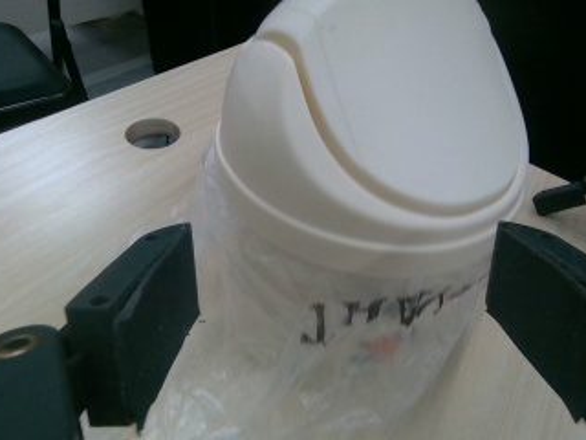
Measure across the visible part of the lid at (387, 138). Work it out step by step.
Real size ~ 12.5 cm
Endpoints: (218, 138), (524, 138)
Size in pixels = 524 - 218 = 306 px
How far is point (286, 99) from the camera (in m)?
0.125
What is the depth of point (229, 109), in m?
0.149
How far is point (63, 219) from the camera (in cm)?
29.1
